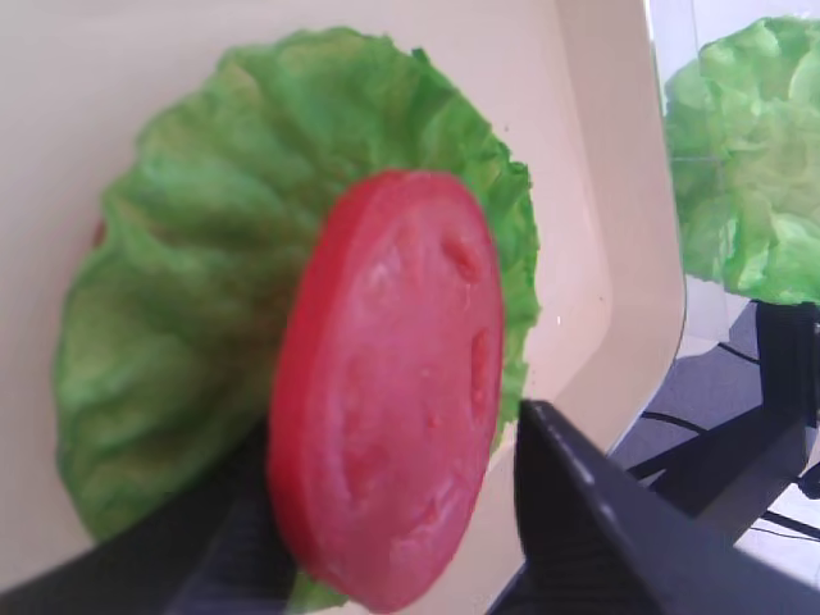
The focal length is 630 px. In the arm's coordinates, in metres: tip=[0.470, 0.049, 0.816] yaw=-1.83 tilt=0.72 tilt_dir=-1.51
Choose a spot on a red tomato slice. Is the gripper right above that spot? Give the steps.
Red tomato slice: at (386, 386)
Going straight down, the gripper lands at: (416, 424)
Gap right in the picture ≈ -0.021 m
Gap up in the picture ≈ 0.017 m
Picture right, in the arm's axes = (cos(yaw), sin(yaw)) = (cos(-1.83), sin(-1.83)) = (-0.256, -0.967)
Picture up, in the arm's axes = (-sin(yaw), cos(yaw)) = (0.967, -0.256)
Move = gap right × picture right + gap up × picture up = -0.021 × (-0.256, -0.967) + 0.017 × (0.967, -0.256) = (0.022, 0.016) m
Goal = tip + move = (0.470, 0.049) + (0.022, 0.016) = (0.492, 0.065) m
Distance to move = √(0.022² + 0.016²) = 0.027 m
Lined up (within 0.02 m)? 0.027 ≥ 0.02, so no
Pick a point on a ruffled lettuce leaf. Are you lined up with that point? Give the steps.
Ruffled lettuce leaf: at (194, 283)
Going straight down, the gripper lands at: (416, 424)
Gap right in the picture ≈ -0.036 m
Gap up in the picture ≈ 0.030 m
Picture right, in the arm's axes = (cos(yaw), sin(yaw)) = (cos(-1.83), sin(-1.83)) = (-0.256, -0.967)
Picture up, in the arm's axes = (-sin(yaw), cos(yaw)) = (0.967, -0.256)
Move = gap right × picture right + gap up × picture up = -0.036 × (-0.256, -0.967) + 0.030 × (0.967, -0.256) = (0.038, 0.027) m
Goal = tip + move = (0.470, 0.049) + (0.038, 0.027) = (0.508, 0.076) m
Distance to move = √(0.038² + 0.027²) = 0.047 m
Lined up (within 0.02 m)? 0.047 ≥ 0.02, so no
